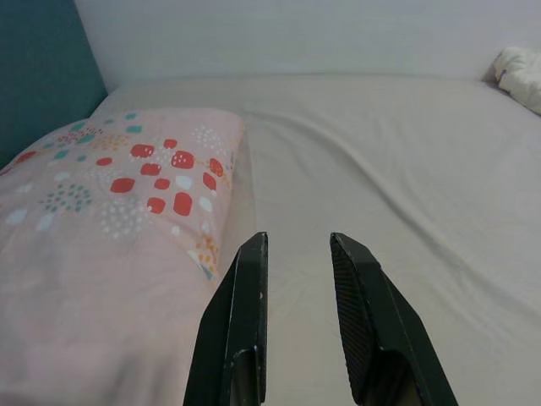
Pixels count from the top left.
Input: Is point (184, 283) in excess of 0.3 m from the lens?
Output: Yes
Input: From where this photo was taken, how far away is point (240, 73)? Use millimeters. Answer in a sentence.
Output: Point (240, 73) lies at roughly 891 mm from the camera.
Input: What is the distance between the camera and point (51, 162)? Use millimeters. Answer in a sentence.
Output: The distance between the lens and point (51, 162) is 458 mm.
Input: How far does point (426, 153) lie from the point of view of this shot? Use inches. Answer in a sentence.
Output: Point (426, 153) sits 26.1 in from the camera.
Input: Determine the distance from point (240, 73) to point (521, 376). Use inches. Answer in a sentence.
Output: A string stretched from point (240, 73) to point (521, 376) would measure 32.1 in.
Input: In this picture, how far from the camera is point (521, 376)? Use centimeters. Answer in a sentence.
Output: The distance between the lens and point (521, 376) is 36.7 cm.
